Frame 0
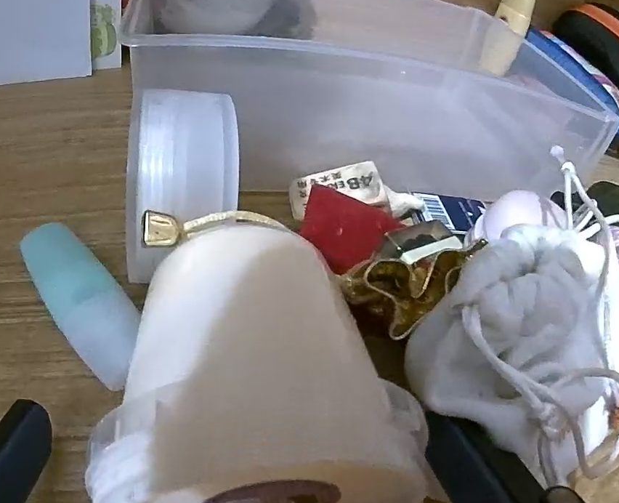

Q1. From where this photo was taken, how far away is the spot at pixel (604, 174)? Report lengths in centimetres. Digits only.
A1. 34.1

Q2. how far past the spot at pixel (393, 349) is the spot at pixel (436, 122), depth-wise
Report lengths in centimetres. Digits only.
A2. 3.7

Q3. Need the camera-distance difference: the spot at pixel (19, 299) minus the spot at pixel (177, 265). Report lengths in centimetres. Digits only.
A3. 2.9

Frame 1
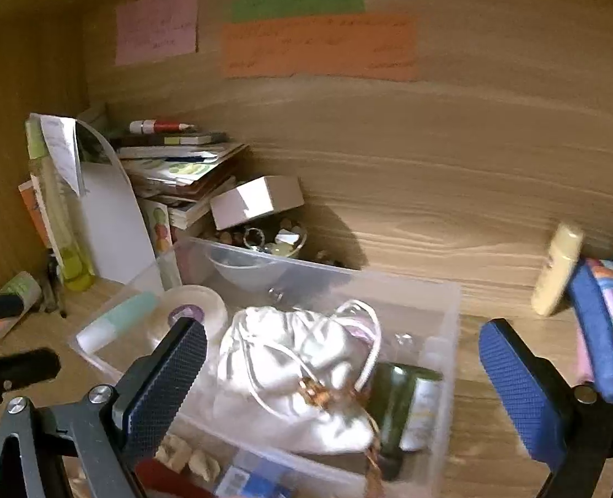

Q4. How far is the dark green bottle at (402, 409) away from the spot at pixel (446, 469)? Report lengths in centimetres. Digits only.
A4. 8.1

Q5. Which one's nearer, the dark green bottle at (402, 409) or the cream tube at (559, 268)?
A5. dark green bottle

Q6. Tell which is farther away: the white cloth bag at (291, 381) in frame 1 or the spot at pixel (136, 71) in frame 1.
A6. spot at pixel (136, 71) in frame 1

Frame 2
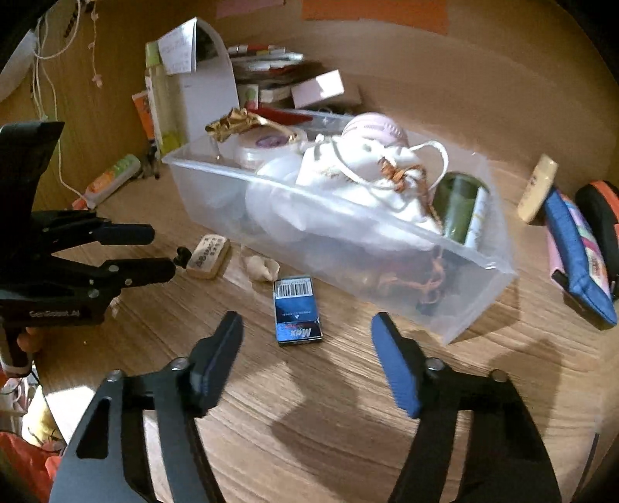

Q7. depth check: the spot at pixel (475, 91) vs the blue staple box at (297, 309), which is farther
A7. spot at pixel (475, 91)

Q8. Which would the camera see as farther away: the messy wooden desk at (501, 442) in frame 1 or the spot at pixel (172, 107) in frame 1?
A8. spot at pixel (172, 107) in frame 1

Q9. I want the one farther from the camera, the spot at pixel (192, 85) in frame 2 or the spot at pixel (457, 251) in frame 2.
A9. spot at pixel (192, 85) in frame 2

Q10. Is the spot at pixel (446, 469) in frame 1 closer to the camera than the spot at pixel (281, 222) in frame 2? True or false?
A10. False.

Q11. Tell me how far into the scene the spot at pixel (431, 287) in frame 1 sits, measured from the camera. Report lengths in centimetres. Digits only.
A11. 24.2

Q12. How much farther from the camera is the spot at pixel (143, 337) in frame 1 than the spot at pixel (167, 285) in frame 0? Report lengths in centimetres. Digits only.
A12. 12.7

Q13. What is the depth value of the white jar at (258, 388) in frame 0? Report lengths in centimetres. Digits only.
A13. 7.1

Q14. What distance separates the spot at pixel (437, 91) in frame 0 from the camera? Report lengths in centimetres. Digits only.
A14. 17.5

